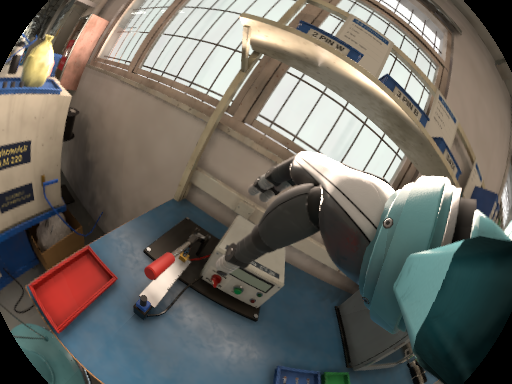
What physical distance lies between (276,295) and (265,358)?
25.3cm

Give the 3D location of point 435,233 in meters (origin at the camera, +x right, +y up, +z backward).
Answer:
(0.048, -0.011, -0.026)

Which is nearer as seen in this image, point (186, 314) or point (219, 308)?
point (186, 314)

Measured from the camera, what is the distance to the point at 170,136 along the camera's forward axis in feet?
2.302

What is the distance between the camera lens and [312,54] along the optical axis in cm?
34.3

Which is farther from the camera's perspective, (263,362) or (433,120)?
(433,120)

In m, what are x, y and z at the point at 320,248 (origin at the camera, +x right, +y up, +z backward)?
(0.282, -0.247, -0.680)

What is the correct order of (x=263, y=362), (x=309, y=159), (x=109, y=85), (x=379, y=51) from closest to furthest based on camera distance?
(x=309, y=159), (x=263, y=362), (x=379, y=51), (x=109, y=85)

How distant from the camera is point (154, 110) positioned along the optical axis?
681 millimetres

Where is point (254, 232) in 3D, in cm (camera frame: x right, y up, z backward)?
(-0.1, -2.7, -11.3)

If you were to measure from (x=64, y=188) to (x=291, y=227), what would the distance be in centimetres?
206.5

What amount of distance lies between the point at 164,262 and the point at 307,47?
583mm

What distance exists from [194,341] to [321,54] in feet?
2.496

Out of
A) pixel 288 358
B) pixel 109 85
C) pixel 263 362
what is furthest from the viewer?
pixel 109 85

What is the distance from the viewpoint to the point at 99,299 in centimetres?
19.9

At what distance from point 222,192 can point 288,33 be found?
605mm

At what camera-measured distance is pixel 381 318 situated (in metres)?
0.034

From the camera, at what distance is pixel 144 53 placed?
0.637m

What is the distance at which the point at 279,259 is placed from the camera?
47.6 cm

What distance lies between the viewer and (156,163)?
748 millimetres

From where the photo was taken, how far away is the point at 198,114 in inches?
25.31

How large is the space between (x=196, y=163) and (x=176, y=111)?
0.938ft

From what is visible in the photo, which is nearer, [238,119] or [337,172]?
[337,172]
